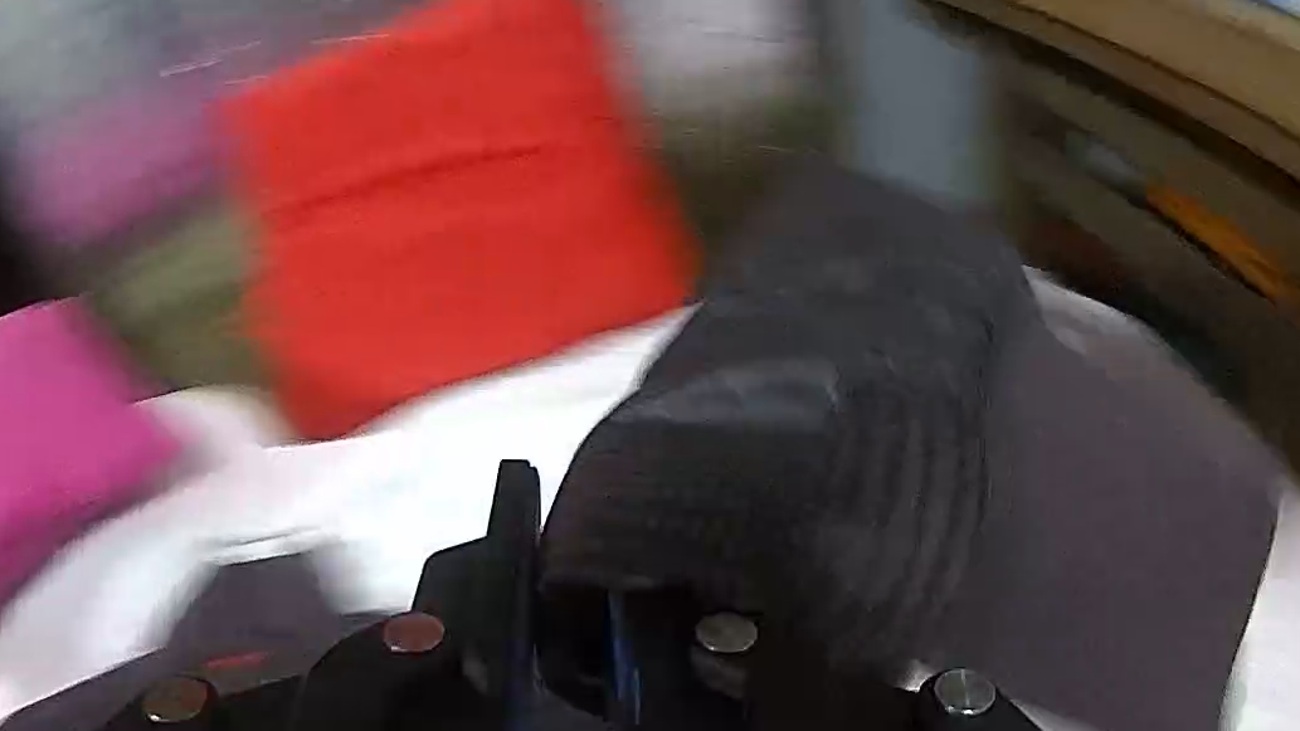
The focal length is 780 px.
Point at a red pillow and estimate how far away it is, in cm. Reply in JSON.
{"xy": [454, 194], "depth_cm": 67.9}
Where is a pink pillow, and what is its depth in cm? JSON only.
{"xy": [8, 438], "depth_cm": 45.5}
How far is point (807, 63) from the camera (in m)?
0.770
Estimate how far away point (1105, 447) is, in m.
0.363
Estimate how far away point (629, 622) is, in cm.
8.4
